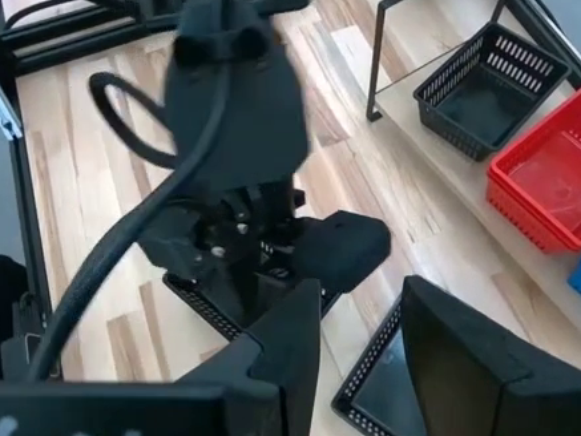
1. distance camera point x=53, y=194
Point x=53, y=194 is at a depth of 56.9cm.
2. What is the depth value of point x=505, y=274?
Measured from the camera, point x=505, y=274 is 47.3cm away.
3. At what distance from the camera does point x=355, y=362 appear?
The camera is separated from point x=355, y=362 by 45.1cm.
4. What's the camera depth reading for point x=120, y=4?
Point x=120, y=4 appears at a camera distance of 61.5cm.
